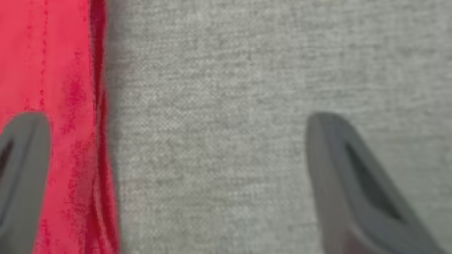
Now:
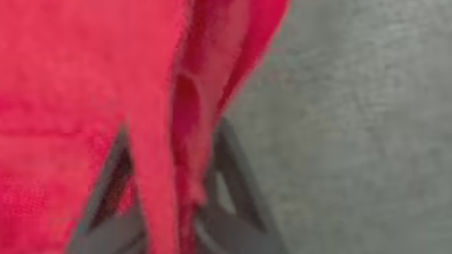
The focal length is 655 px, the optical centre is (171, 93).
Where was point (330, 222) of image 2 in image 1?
out of view
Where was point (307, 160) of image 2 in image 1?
out of view
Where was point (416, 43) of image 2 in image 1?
out of view
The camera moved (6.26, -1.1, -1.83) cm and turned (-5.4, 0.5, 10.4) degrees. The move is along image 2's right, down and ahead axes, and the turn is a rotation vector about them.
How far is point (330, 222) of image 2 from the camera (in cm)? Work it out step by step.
Match in image 1: out of view, so can't triangulate
Depth ≈ 15.8 cm
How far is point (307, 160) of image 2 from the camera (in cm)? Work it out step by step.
Match in image 1: out of view, so can't triangulate
Depth ≈ 16.0 cm
